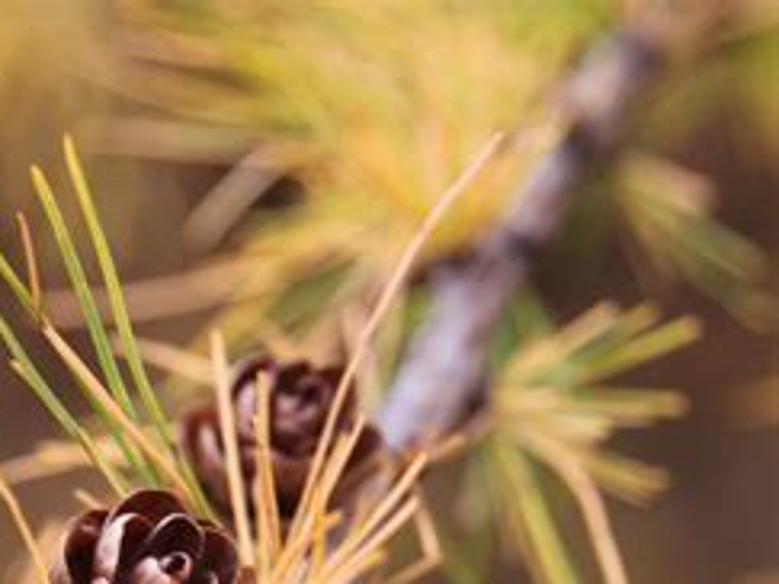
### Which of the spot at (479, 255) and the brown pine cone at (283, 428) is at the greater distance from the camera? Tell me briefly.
The spot at (479, 255), I'd say.

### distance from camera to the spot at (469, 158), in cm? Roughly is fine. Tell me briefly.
The camera is 22 centimeters from the spot at (469, 158).

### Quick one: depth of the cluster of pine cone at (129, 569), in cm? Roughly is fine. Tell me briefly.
It's 16 centimeters away.

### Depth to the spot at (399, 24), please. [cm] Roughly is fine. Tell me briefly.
23 centimeters from the camera.

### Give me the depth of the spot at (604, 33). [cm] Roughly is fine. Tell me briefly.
23 centimeters from the camera.

